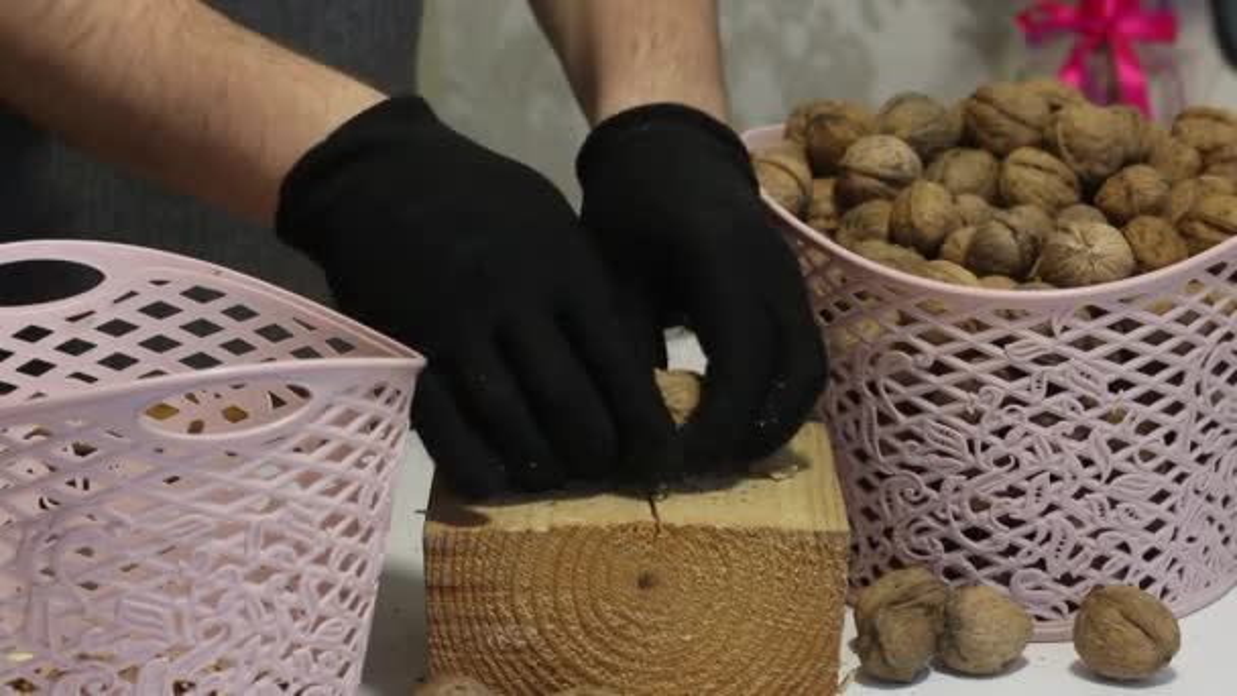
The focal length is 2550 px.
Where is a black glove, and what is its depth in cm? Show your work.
Location: (477, 302)
Edge pixels: (338, 131), (648, 473)
Apparent span = sqrt((648 - 338)^2 + (473 - 131)^2) = 462 px
Physical span ≈ 16.7 cm
Depth = focal length * physical span / apparent span = 2550 * 16.7 / 462 = 92.2 cm
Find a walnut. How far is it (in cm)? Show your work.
Location: (900, 623)
Edge pixels: (879, 678), (920, 568)
Apparent span = sqrt((920 - 879)^2 + (678 - 568)^2) = 117 px
Physical span ≈ 4.5 cm
Depth = focal length * physical span / apparent span = 2550 * 4.5 / 117 = 98.1 cm
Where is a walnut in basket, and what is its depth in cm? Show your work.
Location: (1087, 255)
Edge pixels: (1040, 259), (1132, 251)
Apparent span = sqrt((1132 - 1040)^2 + (259 - 251)^2) = 92 px
Physical span ≈ 3.6 cm
Depth = focal length * physical span / apparent span = 2550 * 3.6 / 92 = 99.8 cm
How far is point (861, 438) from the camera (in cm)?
102.4
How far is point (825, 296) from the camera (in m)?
1.019
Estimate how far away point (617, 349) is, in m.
0.918
